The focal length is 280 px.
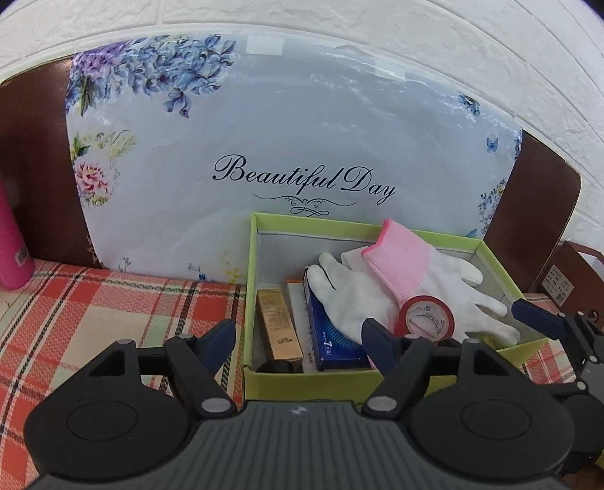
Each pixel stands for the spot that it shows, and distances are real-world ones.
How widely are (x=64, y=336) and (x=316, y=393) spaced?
251mm

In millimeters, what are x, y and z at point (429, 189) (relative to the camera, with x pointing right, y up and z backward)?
(137, 69, -265)

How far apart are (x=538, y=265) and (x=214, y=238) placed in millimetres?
516

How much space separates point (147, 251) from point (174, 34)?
229 mm

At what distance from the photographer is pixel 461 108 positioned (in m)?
0.213

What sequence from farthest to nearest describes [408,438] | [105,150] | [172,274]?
1. [172,274]
2. [105,150]
3. [408,438]

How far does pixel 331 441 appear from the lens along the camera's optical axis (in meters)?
0.048

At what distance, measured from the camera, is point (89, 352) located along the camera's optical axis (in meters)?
0.199

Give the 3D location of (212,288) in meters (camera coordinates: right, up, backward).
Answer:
(-0.096, -0.037, -0.304)

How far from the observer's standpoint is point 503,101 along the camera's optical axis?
0.225 m

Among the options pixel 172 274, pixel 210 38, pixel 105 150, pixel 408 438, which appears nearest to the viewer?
pixel 408 438

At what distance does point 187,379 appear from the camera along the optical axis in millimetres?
71

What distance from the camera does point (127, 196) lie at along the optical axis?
24.0cm

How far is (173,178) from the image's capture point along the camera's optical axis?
0.236m

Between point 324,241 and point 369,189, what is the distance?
0.226 ft

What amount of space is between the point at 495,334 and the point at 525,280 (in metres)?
0.304

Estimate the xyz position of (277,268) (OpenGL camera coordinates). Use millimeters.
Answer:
(-22, -14, -296)

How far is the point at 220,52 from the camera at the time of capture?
176 mm

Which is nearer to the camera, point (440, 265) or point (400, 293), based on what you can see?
point (400, 293)

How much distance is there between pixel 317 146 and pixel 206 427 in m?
0.229

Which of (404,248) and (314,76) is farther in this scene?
(404,248)

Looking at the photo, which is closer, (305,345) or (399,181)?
(305,345)

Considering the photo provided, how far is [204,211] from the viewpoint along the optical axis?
263 mm
